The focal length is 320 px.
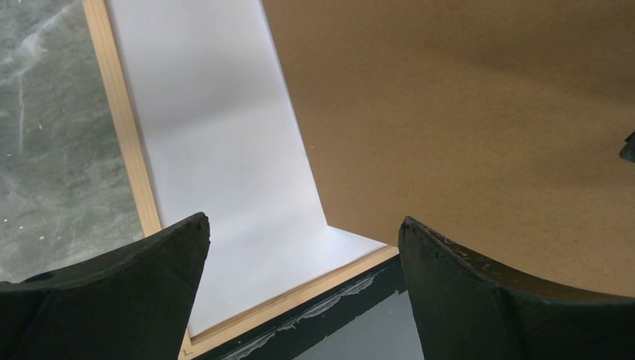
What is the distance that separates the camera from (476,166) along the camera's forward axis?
0.232 metres

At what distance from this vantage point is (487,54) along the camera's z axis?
0.634 feet

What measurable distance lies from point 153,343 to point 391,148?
0.766 ft

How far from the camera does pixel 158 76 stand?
291mm

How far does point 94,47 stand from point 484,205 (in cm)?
32.7

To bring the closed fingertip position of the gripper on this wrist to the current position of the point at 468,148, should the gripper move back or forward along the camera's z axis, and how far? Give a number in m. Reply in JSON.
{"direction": "forward", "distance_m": 0.081}

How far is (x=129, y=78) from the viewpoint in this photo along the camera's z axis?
279mm

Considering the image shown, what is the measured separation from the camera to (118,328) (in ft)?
0.266

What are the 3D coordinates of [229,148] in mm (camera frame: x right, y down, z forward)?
(-91, -35, 338)

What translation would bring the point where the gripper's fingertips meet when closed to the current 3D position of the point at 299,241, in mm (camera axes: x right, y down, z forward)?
(-16, 57, 255)

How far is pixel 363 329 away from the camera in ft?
1.603

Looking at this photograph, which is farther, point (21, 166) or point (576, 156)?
point (21, 166)

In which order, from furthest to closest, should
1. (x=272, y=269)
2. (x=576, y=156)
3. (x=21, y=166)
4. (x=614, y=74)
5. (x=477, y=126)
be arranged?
(x=272, y=269), (x=21, y=166), (x=477, y=126), (x=576, y=156), (x=614, y=74)

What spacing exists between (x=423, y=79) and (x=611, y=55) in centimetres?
10.3

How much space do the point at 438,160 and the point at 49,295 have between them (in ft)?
0.806

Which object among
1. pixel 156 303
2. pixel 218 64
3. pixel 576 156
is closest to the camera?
pixel 156 303

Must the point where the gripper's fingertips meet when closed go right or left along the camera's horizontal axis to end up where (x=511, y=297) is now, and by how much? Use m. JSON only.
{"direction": "right", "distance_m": 0.045}

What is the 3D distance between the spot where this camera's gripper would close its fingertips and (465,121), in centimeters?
14.4

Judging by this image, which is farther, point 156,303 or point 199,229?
point 199,229

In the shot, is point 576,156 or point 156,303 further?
point 576,156

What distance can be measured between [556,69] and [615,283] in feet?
0.440

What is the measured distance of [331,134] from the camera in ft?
1.108

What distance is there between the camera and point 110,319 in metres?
0.078

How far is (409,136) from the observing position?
26.4 centimetres

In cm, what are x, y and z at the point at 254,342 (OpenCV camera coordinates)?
(-7.3, 19.0, 38.2)

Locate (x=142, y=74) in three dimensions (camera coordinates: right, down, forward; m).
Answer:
(-0.154, -0.095, 0.283)

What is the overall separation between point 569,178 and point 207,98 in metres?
0.298
